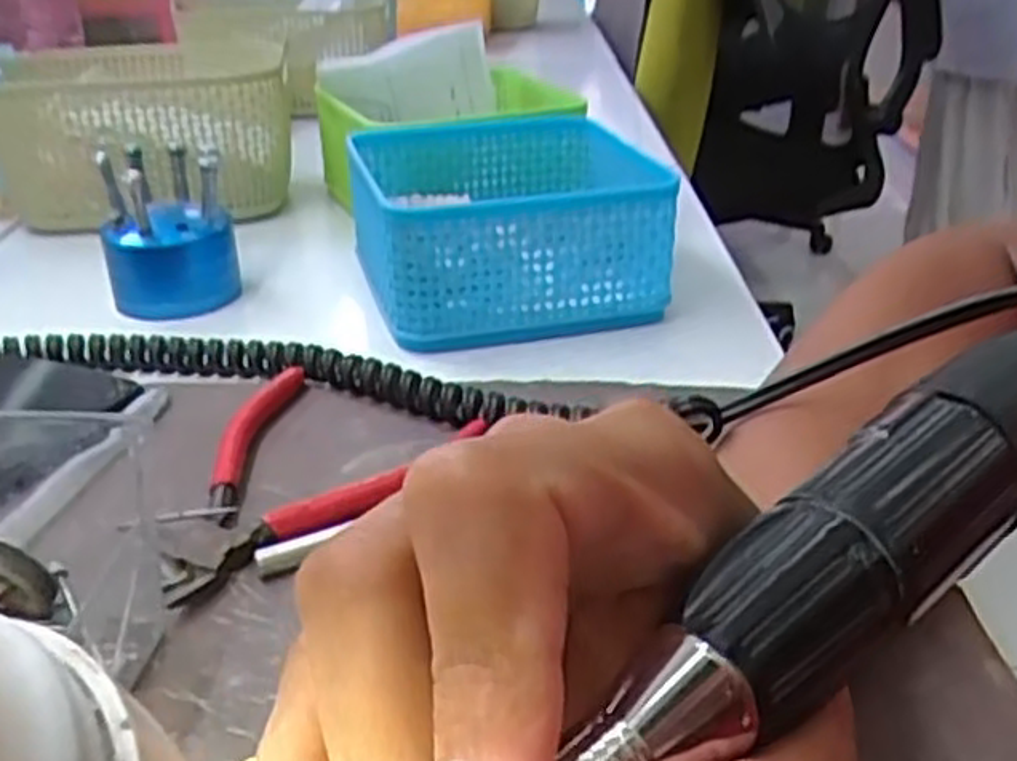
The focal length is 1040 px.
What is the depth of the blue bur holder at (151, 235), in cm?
49.1
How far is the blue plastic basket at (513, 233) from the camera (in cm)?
49.4
